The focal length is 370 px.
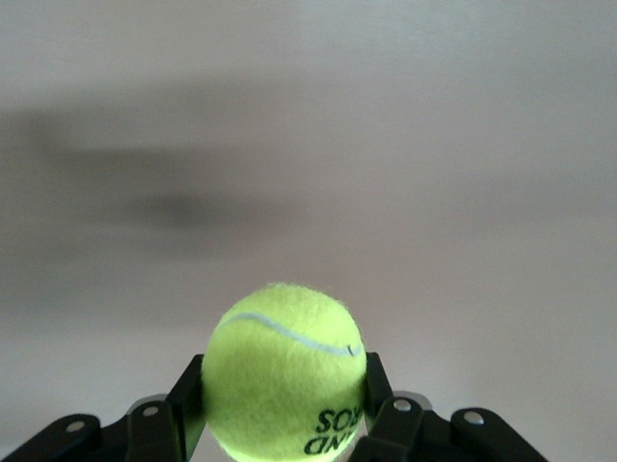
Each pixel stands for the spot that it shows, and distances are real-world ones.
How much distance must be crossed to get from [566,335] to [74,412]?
63.2cm

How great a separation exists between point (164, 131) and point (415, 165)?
23.1cm

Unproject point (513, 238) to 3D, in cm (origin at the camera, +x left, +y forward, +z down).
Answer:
(-21.4, 39.2, 0.6)

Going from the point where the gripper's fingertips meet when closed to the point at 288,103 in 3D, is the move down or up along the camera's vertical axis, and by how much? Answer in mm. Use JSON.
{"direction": "up", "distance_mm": 172}

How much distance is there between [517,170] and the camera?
1.177 feet

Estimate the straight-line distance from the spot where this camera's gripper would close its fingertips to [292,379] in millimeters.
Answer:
43

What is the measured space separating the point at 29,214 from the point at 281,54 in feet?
0.937

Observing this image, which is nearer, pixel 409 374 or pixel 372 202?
pixel 372 202

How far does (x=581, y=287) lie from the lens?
424 millimetres

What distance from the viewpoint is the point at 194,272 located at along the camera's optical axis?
15.59 inches

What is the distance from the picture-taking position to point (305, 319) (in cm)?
13.3

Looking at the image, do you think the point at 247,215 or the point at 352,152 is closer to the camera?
the point at 352,152

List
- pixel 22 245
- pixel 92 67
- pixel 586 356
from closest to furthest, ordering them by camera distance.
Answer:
pixel 92 67 → pixel 22 245 → pixel 586 356

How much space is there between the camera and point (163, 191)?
354 millimetres

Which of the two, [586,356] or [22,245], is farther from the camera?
[586,356]

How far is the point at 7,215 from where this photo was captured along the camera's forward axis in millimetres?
359

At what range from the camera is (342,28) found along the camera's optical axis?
29.9 centimetres

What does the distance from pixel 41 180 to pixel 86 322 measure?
168mm

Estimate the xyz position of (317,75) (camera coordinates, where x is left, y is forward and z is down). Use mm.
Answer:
(-6, 315, -133)

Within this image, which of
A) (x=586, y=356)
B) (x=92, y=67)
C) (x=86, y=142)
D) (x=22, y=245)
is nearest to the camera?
(x=92, y=67)

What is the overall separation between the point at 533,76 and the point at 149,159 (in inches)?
13.70

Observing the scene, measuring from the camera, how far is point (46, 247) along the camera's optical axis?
1.232 feet

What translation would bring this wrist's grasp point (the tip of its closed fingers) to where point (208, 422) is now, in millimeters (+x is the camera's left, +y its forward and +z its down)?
(26, -30, 9)

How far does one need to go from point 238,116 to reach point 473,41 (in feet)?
0.681

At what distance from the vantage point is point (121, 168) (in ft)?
1.125

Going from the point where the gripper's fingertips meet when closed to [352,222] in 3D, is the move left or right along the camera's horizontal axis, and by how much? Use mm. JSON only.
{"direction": "right", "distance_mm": 53}

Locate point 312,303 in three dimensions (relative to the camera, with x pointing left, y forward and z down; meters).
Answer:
(-0.001, 0.140, 0.027)
